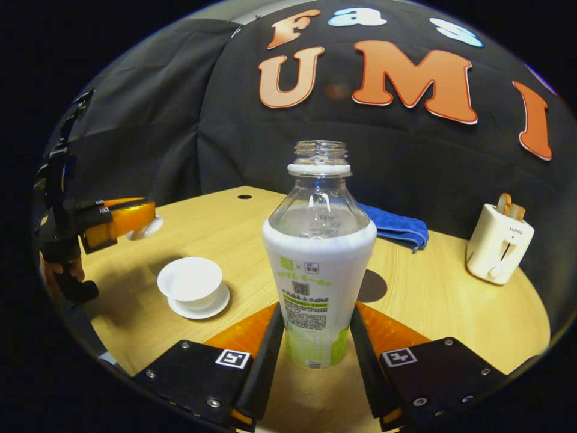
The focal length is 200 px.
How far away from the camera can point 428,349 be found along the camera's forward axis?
0.168 ft

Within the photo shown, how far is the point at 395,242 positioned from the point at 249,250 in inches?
13.14

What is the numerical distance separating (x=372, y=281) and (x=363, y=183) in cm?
33.5

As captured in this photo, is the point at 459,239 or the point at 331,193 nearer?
the point at 331,193

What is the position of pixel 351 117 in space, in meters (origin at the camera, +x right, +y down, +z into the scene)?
(0.166, -0.315, 0.449)

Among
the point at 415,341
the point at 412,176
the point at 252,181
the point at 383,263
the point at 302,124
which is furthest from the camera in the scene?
the point at 252,181

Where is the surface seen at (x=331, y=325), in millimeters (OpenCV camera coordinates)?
(24, 76, 98)

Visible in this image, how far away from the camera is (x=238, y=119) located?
615mm

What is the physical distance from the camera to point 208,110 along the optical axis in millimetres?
637

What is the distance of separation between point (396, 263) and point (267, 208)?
0.406 m

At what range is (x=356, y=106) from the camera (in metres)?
0.425

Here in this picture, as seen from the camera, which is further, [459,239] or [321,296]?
[459,239]

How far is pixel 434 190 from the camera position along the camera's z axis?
1.310 ft

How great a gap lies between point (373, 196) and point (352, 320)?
0.471m

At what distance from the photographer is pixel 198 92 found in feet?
2.070

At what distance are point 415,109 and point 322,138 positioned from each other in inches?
11.40

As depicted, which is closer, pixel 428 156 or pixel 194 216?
pixel 428 156

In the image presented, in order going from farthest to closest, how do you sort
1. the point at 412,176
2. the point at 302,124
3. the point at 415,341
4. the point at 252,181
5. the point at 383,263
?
the point at 252,181
the point at 302,124
the point at 412,176
the point at 383,263
the point at 415,341

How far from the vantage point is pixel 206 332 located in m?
0.201

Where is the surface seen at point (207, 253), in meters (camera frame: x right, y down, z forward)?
(-0.175, 0.087, 0.379)

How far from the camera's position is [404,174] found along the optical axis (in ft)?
1.417

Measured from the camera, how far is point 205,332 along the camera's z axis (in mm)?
202

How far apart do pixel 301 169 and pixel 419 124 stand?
1.559ft
